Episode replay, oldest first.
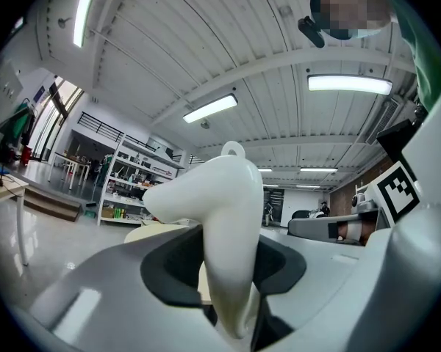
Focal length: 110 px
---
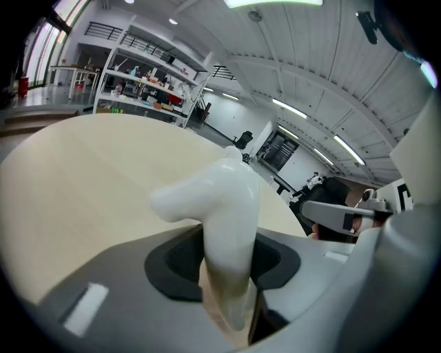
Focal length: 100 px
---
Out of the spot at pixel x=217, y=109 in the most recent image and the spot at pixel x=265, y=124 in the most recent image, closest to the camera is the spot at pixel x=265, y=124 in the most recent image.
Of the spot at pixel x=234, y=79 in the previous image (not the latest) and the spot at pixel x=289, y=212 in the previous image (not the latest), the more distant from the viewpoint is the spot at pixel x=289, y=212 in the previous image (not the latest).
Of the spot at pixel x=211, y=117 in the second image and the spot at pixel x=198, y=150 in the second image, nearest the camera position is the spot at pixel x=198, y=150 in the second image.
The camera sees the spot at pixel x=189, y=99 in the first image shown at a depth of 1.7 m.
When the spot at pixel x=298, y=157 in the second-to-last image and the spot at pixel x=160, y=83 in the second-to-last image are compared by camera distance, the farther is the spot at pixel x=298, y=157 in the second-to-last image.
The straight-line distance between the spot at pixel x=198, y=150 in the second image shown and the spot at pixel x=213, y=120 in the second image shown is 6.0 m.
